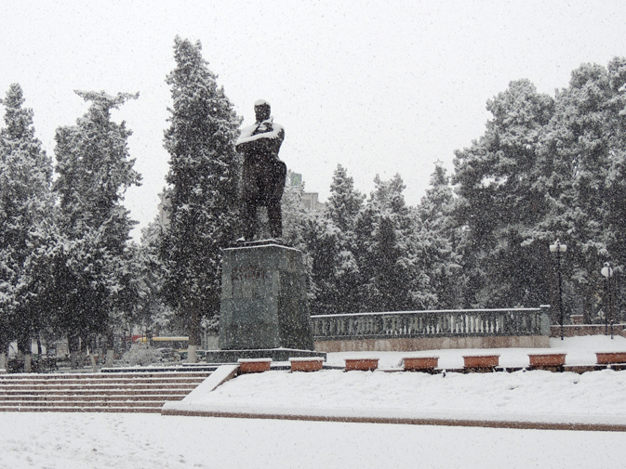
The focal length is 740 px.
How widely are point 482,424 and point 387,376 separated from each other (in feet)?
11.2

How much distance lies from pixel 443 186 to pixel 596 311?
13196mm

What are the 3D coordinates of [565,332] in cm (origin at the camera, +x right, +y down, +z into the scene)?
(955, 374, 2845)

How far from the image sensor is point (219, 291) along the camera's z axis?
3235 centimetres

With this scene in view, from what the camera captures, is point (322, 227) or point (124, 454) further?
point (322, 227)

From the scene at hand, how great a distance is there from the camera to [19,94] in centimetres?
3699

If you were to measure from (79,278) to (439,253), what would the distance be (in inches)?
866

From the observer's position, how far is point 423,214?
50.1 metres

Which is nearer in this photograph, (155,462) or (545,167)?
(155,462)

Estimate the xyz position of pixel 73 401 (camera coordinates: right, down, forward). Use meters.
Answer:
(-4.88, 3.42, 14.99)

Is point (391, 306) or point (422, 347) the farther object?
point (391, 306)

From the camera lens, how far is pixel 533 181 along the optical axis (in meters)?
38.0

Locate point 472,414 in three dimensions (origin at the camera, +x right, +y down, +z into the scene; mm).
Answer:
(2311, 2609, 10787)

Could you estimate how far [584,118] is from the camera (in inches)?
1449

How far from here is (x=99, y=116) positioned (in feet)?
119

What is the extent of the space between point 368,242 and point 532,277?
28.6 ft

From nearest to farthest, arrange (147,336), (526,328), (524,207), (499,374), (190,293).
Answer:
(499,374) < (526,328) < (190,293) < (524,207) < (147,336)

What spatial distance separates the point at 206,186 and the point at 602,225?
19173 millimetres

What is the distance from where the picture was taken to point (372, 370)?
1462 centimetres

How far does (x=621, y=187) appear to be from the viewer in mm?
35724

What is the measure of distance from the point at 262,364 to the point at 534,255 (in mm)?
25736

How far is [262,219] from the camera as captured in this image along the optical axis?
19352 millimetres

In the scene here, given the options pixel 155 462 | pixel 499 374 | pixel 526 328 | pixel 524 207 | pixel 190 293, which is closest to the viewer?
pixel 155 462
